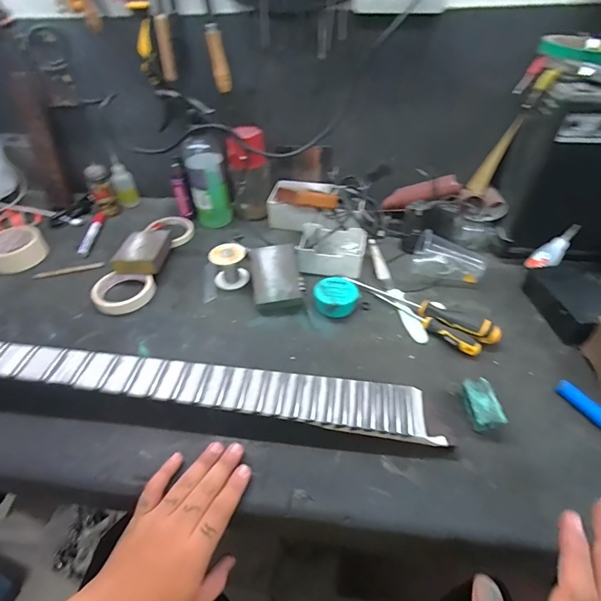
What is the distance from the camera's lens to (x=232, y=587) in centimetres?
91.4

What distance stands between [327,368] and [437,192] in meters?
0.369

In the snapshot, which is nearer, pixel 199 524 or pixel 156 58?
pixel 199 524

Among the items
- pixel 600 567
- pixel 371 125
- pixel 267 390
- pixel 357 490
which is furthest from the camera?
pixel 371 125

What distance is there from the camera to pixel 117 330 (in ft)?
1.864

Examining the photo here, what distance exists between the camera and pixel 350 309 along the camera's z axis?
565 millimetres

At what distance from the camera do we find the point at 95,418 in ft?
1.490

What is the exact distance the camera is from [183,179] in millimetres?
720

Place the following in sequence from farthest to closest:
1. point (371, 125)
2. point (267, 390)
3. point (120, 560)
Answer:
point (371, 125) → point (267, 390) → point (120, 560)

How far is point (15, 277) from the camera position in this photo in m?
0.652

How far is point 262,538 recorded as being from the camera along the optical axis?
3.093 feet

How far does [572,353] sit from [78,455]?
634 mm

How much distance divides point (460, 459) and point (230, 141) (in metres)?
0.606

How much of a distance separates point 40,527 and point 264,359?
958 mm

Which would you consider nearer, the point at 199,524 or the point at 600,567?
the point at 600,567

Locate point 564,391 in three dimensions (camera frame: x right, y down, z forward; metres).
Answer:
(0.321, 0.111, 0.460)

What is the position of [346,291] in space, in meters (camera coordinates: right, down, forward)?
(0.069, -0.014, 0.567)

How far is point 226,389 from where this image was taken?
0.445 m

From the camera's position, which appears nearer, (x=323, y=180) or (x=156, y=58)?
(x=156, y=58)

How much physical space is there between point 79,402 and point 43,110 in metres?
0.573

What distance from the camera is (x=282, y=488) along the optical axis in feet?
1.302

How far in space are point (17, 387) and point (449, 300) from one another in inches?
23.70

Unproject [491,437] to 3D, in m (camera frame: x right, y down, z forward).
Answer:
(0.219, 0.158, 0.433)
